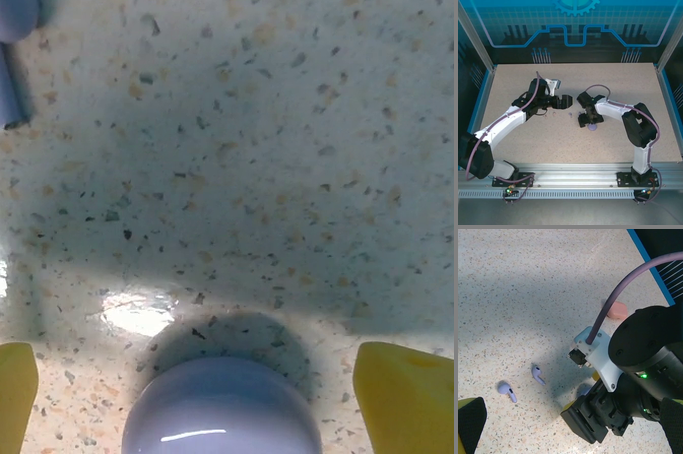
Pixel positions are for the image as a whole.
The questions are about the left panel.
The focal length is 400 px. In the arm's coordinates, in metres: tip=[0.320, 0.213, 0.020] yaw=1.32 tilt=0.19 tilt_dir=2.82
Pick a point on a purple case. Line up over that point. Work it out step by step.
Purple case: pixel (217, 419)
Spot straight below the gripper: (193, 349)
Gap right in the picture ≈ 0.005 m
Gap up in the picture ≈ -0.011 m
Picture right, in the arm's axes = (cos(yaw), sin(yaw)) = (cos(1.32), sin(1.32)) = (0.248, 0.969)
Picture up, in the arm's axes = (-sin(yaw), cos(yaw)) = (-0.969, 0.248)
Move = gap right × picture right + gap up × picture up = 0.005 × (0.248, 0.969) + (-0.011) × (-0.969, 0.248) = (0.012, 0.002) m
New position = tip + move = (0.320, 0.213) + (0.012, 0.002) = (0.332, 0.215) m
Length of the move = √(0.012² + 0.002²) = 0.012 m
Lined up before the move (within 0.02 m)? 0.012 < 0.02, so yes
